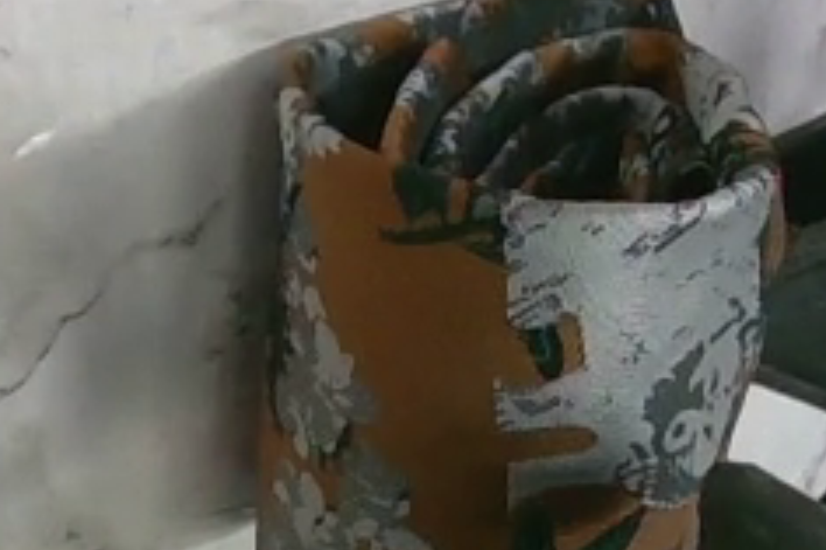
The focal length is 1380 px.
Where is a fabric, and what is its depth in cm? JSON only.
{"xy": [530, 250], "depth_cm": 14.1}
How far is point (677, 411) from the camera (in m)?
0.154
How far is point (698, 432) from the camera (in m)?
0.158
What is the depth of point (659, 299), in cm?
14.6
